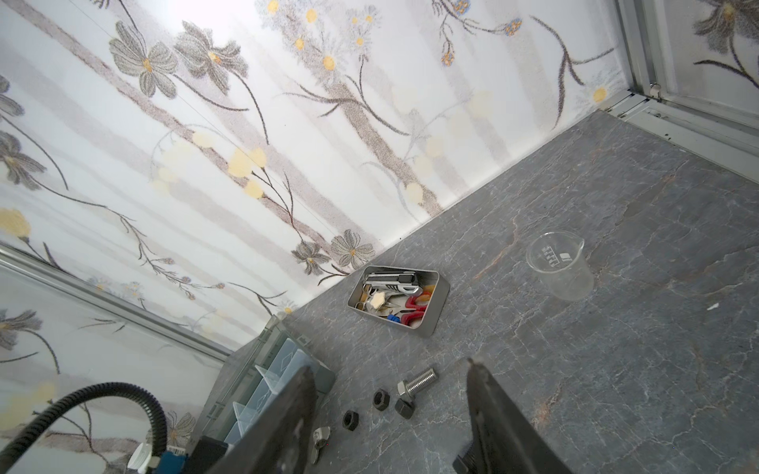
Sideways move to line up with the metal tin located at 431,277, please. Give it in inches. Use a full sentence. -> The lateral move that lines the hand up with the metal tin located at 431,277 is 2.8 in right.
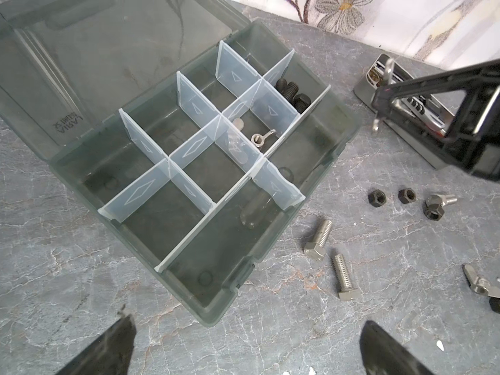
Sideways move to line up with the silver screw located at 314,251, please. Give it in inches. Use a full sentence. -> The lateral move that lines the hand up with the silver screw located at 314,251 is 3.2 in right.
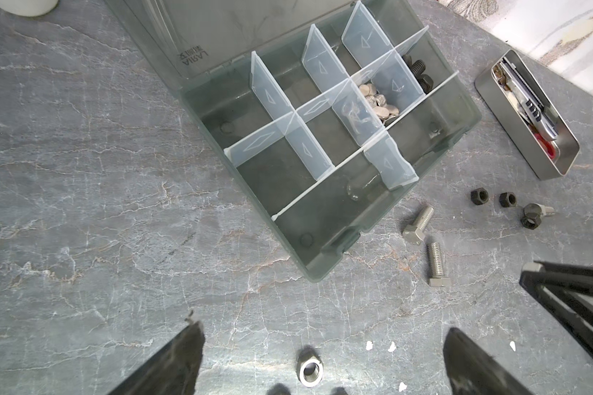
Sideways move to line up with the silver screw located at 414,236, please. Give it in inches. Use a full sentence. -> The lateral move that lines the hand up with the silver screw located at 414,236 is 4.4 in right.
